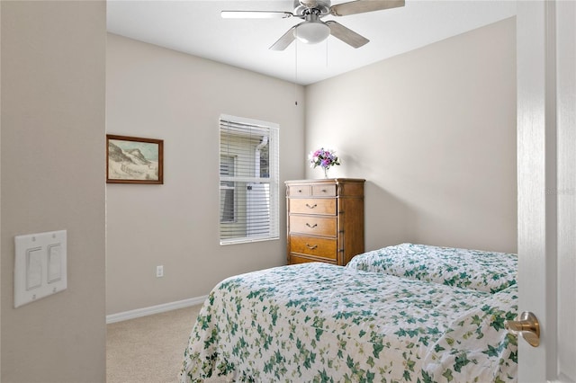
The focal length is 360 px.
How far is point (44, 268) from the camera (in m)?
0.70
